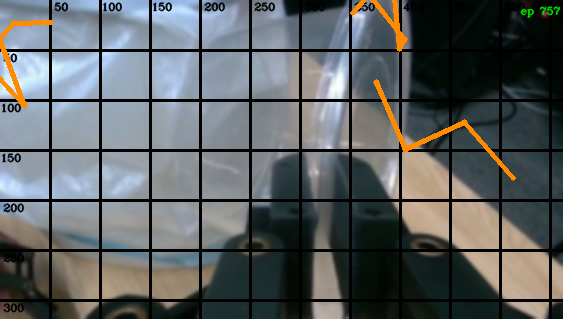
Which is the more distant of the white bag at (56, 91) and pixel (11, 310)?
pixel (11, 310)
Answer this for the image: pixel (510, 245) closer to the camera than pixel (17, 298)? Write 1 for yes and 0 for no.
0
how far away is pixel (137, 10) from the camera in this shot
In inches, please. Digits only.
6.4
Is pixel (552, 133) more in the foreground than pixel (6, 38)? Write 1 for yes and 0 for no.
0
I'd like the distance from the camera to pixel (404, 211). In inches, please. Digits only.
16.4
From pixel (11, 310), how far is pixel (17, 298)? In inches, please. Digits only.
1.9
